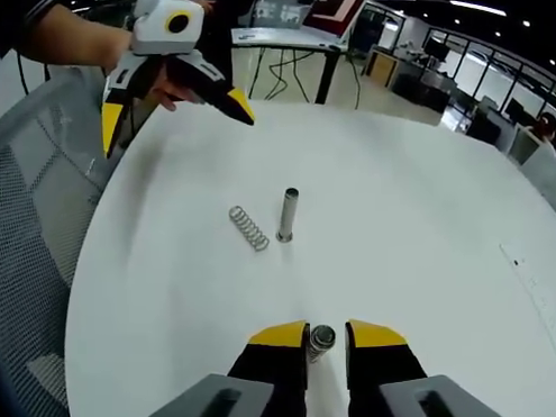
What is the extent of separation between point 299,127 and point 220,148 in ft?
0.52

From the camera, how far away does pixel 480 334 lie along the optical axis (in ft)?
0.50

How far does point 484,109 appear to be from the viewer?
111.32 inches

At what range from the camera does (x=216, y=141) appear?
360mm

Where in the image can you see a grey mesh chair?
[11, 235]

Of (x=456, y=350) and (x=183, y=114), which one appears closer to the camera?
(x=456, y=350)

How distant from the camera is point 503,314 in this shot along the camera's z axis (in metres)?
0.17

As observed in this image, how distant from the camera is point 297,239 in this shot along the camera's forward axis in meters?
0.23

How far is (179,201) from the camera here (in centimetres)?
25.6

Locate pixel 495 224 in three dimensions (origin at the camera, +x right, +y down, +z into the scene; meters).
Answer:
(0.383, 0.022, 0.291)

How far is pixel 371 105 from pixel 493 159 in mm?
2859

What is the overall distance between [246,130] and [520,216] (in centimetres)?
62.1

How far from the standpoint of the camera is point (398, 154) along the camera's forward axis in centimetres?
40.1

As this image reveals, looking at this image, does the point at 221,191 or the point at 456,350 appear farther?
the point at 221,191

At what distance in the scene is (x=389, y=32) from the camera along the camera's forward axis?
3778mm

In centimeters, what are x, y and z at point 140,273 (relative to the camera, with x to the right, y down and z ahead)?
(-12.8, 5.6, 18.7)

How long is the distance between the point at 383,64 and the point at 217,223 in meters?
5.00

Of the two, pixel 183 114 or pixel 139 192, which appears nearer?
pixel 139 192
